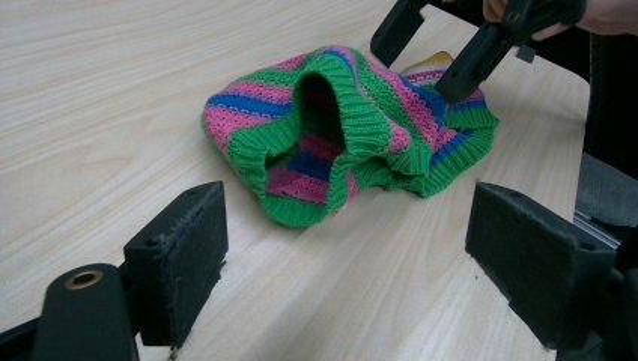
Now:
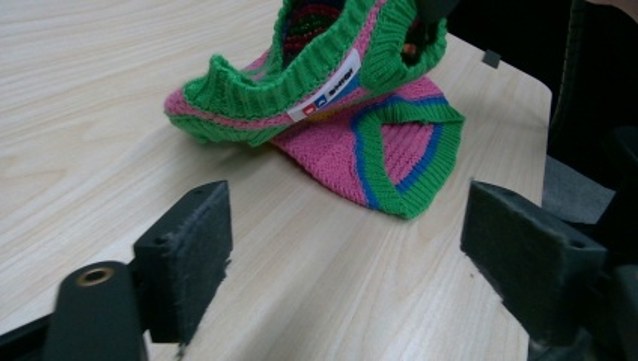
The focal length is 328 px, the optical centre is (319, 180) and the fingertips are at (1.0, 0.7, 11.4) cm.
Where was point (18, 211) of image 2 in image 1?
[96, 191]
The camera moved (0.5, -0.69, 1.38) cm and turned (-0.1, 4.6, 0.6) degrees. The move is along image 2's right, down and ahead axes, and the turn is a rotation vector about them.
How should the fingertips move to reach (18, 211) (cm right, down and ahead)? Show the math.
Same point in image 1: (96, 191)
Lens distortion: small
Corrected for the turn = (96, 191) rotated by (0.1, -4.6, -0.6) degrees = (55, 194)
Parallax in x = 55 - 18 = 37 px
Pixels from centre = 55 - 319 = -264 px
Depth = (focal length · move right - pixels from centre · move ahead) / parallax = (328 · 0.5 - (-264) · 1.38) / 37 = (164 - (-364.32)) / 37 = 528.32 / 37 = 14.3 cm
Right of the camera ≈ -13.3 cm
Down from the camera ≈ 1.3 cm
Offset = (right, down, depth) - fingertips = (-13.3, 1.3, 14.3) - (1.0, 0.7, 11.4) = (-14.3, 0.6, 2.9) cm
Between the fingers? no
